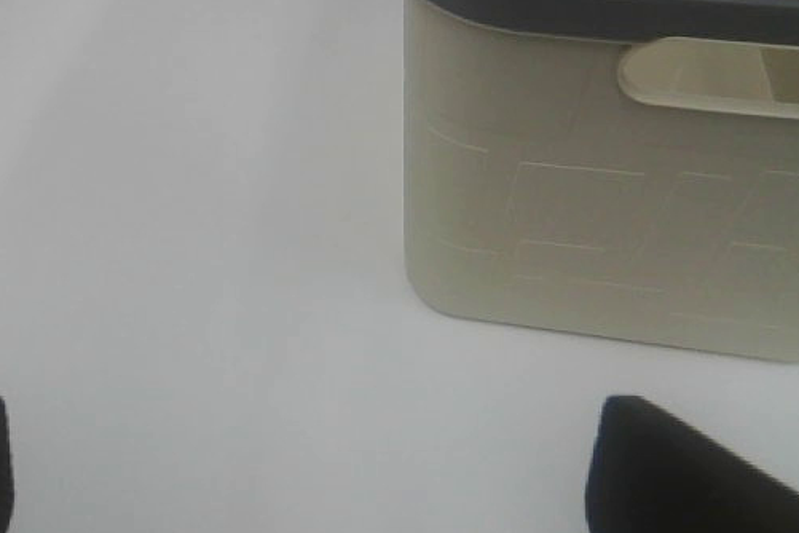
The off-center distance of the beige bin at x=587, y=209 from the gripper centerline is 12 centimetres to the right.
From the viewpoint of this photo, the beige bin at x=587, y=209 is 32 centimetres away.
